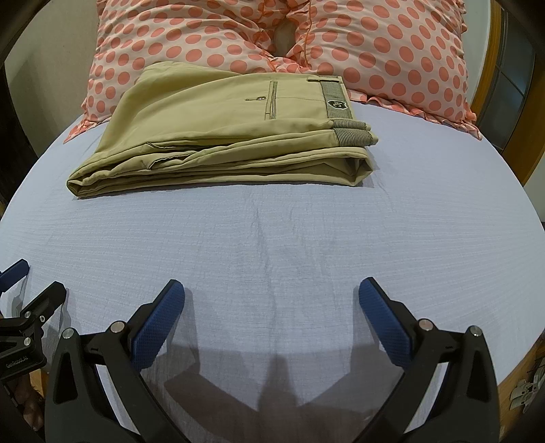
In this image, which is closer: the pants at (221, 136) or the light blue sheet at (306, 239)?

The light blue sheet.

